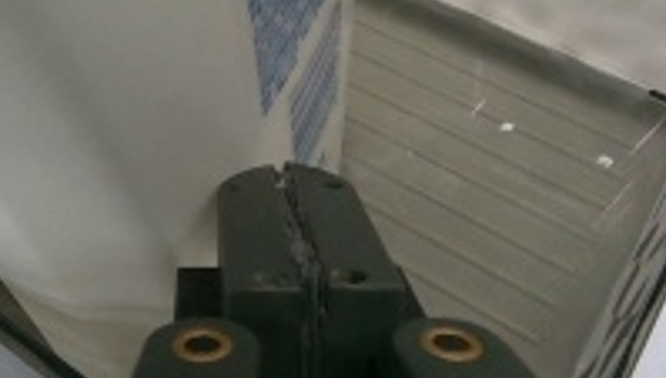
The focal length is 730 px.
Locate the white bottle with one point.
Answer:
(11, 18)

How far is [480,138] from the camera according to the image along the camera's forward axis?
20.1cm

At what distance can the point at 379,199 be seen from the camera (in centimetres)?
19.2

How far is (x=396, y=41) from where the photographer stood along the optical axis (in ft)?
0.705

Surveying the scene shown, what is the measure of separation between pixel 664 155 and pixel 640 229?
2.3cm

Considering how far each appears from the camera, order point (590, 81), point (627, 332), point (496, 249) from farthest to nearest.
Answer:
point (590, 81) > point (496, 249) > point (627, 332)

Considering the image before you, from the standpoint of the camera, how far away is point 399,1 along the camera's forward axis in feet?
0.726

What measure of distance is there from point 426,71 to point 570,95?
38 millimetres

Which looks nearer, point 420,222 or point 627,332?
point 627,332

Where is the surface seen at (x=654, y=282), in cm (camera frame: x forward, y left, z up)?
(16.0, -6.4, -1.9)

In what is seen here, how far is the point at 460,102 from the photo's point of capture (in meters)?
0.206

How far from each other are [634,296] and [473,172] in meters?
0.048

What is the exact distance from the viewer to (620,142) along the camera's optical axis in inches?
7.96

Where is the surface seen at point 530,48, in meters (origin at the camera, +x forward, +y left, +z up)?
(0.214, -0.054, 0.039)

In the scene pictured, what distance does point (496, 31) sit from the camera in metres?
0.217

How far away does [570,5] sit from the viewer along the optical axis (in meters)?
0.200

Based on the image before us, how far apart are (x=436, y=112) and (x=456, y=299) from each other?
0.174 feet
